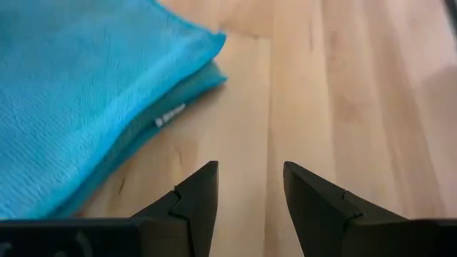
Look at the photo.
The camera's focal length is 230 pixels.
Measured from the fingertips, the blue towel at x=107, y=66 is 4 inches away.
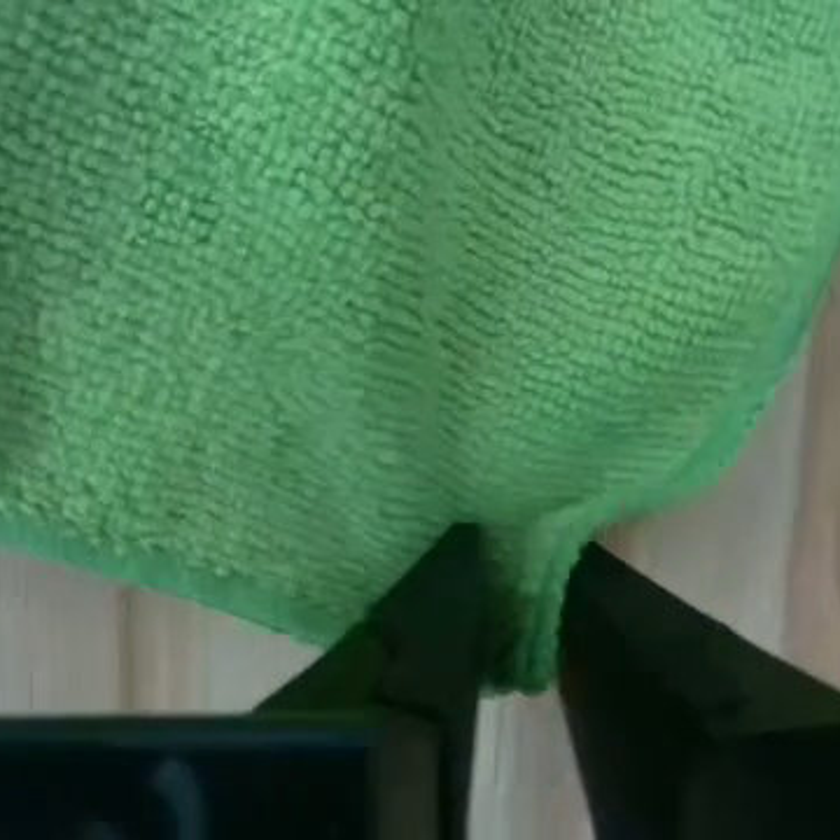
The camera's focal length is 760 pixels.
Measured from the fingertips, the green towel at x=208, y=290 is 2 inches away.
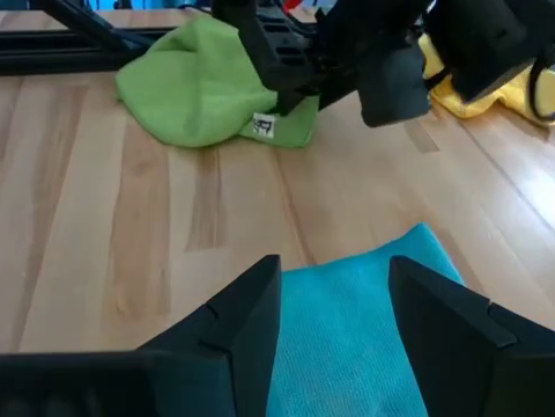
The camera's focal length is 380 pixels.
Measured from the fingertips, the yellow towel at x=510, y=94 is 17 inches away.
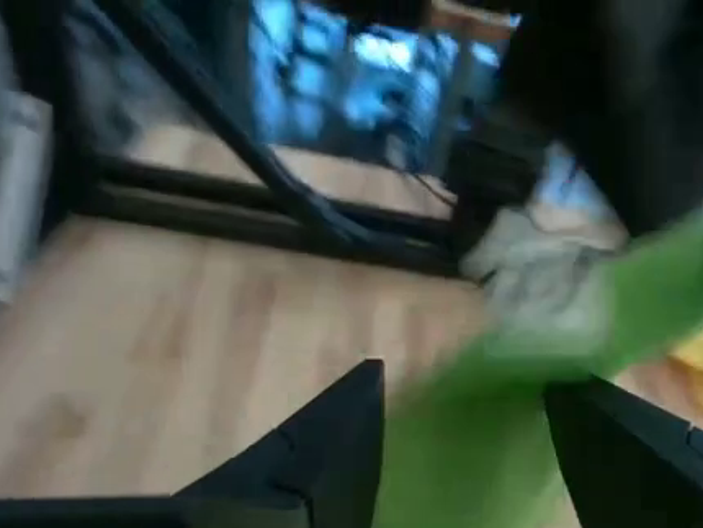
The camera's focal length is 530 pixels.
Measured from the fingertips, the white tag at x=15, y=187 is 17 inches away.
